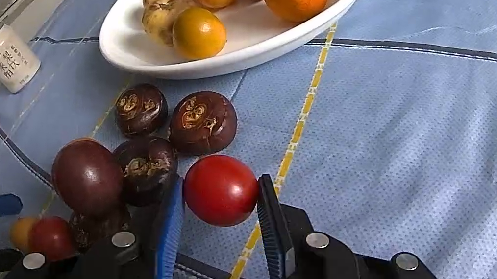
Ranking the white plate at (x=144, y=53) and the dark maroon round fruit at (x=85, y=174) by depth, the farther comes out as the white plate.
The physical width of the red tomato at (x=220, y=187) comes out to 2.9 centimetres.
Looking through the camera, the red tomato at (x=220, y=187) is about 10.9 centimetres away.
